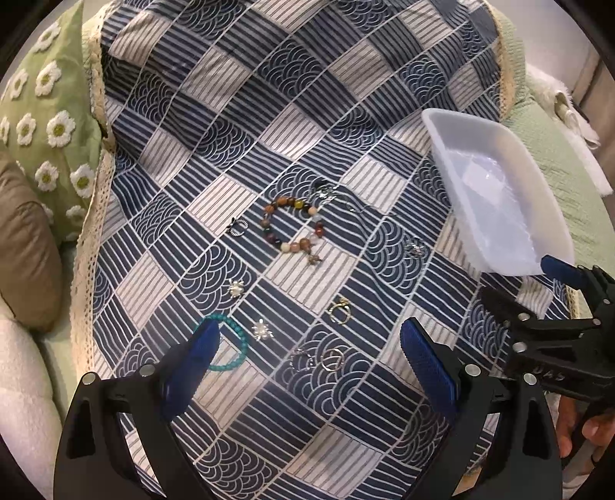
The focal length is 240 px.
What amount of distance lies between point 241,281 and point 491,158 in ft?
1.598

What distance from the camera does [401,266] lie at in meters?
0.254

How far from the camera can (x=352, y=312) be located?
23.3 centimetres

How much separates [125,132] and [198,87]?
0.449 feet

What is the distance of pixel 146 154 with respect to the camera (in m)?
0.283

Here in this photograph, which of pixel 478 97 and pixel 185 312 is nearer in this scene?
pixel 185 312

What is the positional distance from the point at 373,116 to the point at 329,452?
44.6 centimetres

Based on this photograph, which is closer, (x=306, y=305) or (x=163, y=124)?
(x=306, y=305)

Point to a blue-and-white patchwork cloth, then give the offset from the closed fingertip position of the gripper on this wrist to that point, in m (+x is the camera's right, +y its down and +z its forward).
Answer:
(291, 126), offset (-0.022, -0.231, 0.193)

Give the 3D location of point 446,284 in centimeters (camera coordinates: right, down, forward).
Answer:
(16.3, 3.4, 24.0)

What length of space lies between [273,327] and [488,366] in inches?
10.24

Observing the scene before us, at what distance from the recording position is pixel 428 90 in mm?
275

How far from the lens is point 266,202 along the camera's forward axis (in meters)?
0.292

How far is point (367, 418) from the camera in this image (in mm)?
186

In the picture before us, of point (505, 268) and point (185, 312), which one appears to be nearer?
point (505, 268)

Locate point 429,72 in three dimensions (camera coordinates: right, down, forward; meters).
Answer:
(0.195, -0.290, 0.252)

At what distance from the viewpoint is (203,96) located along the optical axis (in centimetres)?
25.7

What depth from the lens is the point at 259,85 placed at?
26.4cm
